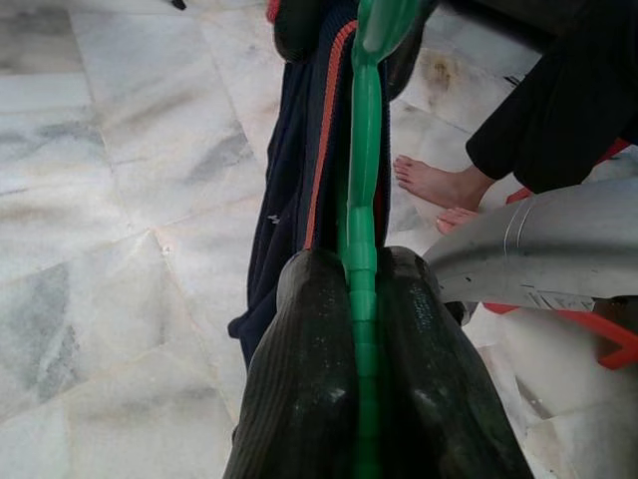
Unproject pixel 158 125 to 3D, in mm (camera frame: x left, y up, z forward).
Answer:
(399, 274, 963)

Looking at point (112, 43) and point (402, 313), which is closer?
point (402, 313)

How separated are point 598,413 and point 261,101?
106.4cm

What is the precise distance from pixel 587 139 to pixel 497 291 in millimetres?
417

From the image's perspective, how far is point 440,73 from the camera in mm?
1214

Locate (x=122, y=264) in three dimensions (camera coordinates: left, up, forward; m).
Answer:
(0.410, -0.052, 0.813)

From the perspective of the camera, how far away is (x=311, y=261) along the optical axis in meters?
0.08

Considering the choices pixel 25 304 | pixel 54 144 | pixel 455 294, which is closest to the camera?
pixel 455 294

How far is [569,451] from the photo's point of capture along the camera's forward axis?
2.660 ft

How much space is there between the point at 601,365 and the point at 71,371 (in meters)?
1.09

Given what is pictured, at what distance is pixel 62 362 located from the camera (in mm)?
723

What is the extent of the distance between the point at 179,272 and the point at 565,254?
2.330 ft

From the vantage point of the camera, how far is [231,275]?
84.3 centimetres

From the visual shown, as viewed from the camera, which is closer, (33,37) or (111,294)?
(111,294)

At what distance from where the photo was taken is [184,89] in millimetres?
1019

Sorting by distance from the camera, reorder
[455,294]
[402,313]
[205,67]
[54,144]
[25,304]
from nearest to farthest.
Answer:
[402,313], [455,294], [25,304], [54,144], [205,67]

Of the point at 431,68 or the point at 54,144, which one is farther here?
the point at 431,68

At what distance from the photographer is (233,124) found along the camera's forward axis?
39.50 inches

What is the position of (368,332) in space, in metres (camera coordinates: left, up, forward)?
(-0.008, -0.016, 0.070)

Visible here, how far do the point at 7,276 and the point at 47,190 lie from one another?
19.8cm

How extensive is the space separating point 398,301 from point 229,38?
123.1cm

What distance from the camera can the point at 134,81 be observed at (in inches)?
39.39

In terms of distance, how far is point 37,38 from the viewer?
100.3 centimetres
